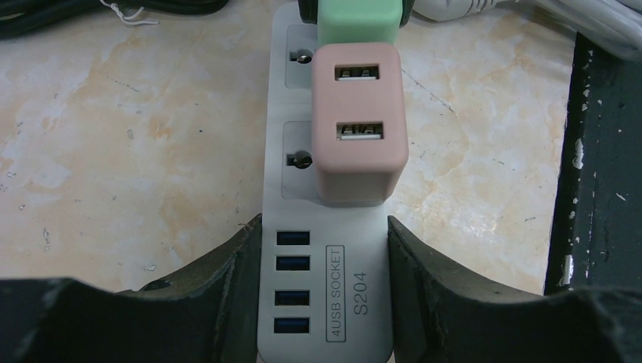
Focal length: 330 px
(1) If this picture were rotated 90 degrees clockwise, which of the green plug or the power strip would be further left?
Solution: the power strip
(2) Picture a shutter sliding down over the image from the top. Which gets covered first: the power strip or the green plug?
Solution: the green plug
